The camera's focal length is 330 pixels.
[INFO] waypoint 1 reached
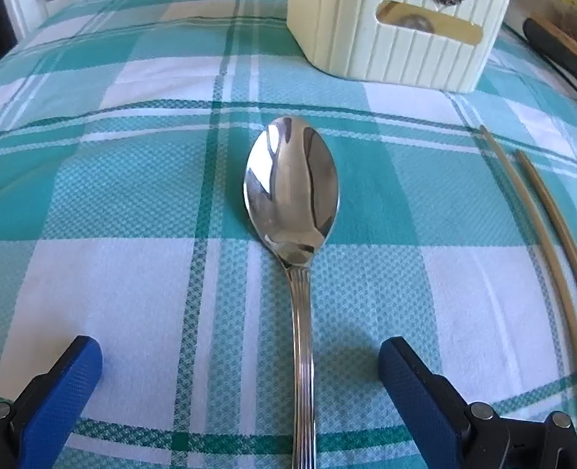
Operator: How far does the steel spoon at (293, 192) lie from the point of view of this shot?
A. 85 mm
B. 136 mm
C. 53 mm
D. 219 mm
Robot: B. 136 mm
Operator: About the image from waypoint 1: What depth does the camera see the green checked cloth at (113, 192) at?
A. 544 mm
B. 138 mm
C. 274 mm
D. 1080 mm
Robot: B. 138 mm
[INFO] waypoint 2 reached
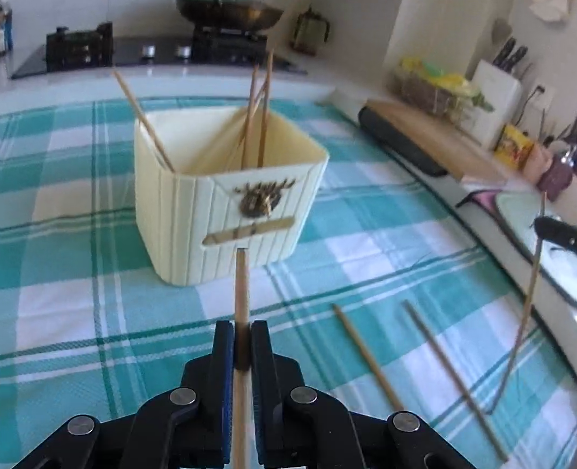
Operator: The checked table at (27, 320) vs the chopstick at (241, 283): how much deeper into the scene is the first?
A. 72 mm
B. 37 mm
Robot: A. 72 mm
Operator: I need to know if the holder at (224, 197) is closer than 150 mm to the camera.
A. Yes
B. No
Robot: B. No
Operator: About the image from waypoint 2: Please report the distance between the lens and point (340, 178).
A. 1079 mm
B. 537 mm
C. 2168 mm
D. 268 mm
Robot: B. 537 mm
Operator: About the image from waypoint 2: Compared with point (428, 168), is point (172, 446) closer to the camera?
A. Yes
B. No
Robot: A. Yes
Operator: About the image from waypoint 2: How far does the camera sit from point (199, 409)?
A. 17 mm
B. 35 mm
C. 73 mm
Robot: C. 73 mm
